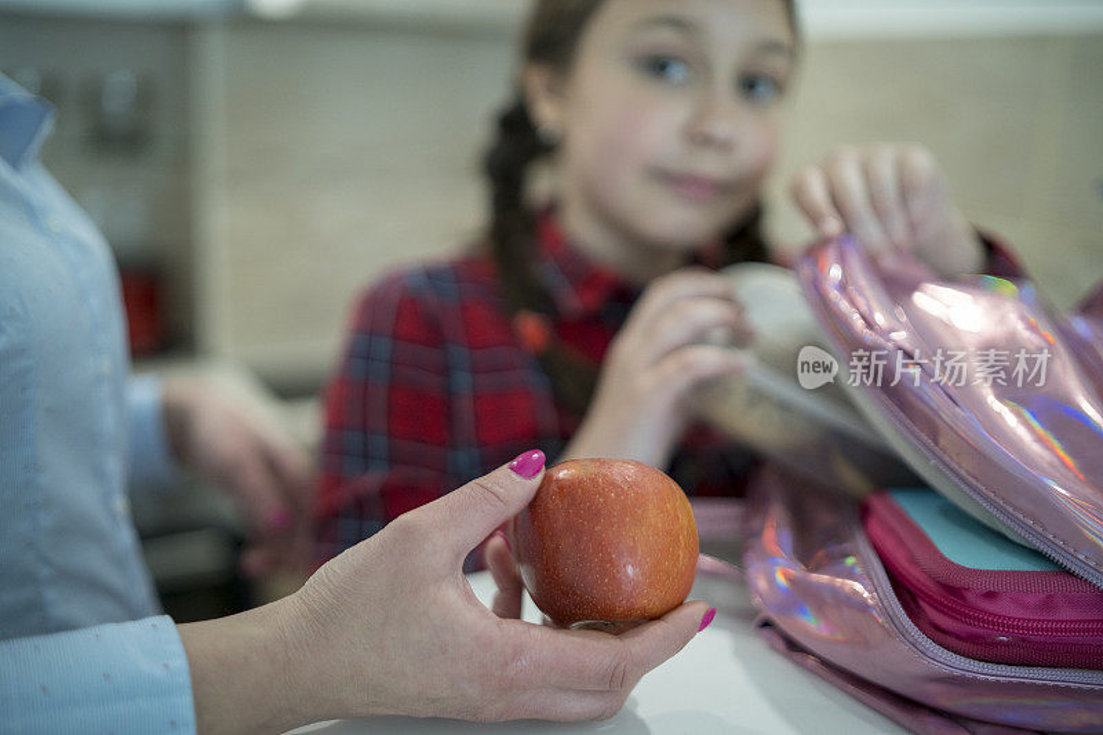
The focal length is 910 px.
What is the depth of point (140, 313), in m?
1.259
